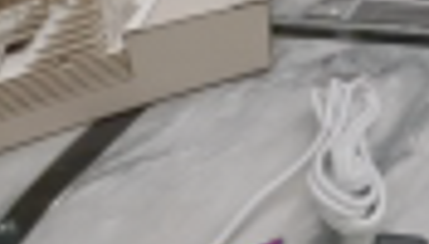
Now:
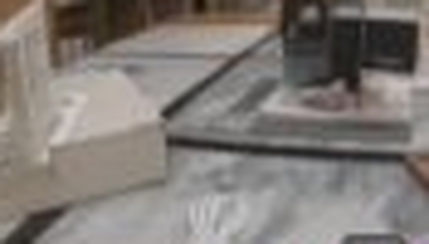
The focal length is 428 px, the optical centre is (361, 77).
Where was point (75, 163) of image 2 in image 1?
[156, 52]
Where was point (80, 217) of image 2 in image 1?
[161, 118]
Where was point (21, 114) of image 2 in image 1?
out of view
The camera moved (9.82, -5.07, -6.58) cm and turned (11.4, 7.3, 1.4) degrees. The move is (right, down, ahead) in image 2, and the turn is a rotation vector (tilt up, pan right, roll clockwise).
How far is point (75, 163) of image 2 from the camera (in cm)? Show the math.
Match in image 1: (156, 52)
Lens distortion: too large to triangulate
Depth ≈ 44.6 cm
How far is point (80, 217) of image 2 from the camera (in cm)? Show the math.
Match in image 1: (161, 118)
Lens distortion: too large to triangulate
Depth ≈ 42.7 cm
